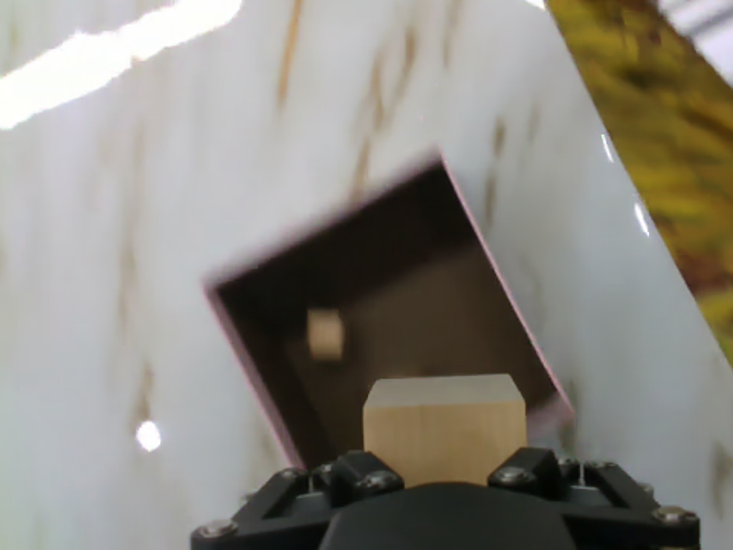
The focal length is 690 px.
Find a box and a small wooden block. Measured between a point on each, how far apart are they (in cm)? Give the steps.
Box: at (390, 266), depth ≈ 42.2 cm
Small wooden block: at (326, 329), depth ≈ 40.4 cm
Gap across the image ≈ 5.1 cm
Depth gap = 42.2 - 40.4 = 1.8 cm
Distance = √(gap across the image² + depth gap²) = √(5.1² + 1.8²) = 5.4 cm
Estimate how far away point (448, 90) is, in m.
0.422
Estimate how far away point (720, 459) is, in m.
0.415
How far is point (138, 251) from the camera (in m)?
0.432
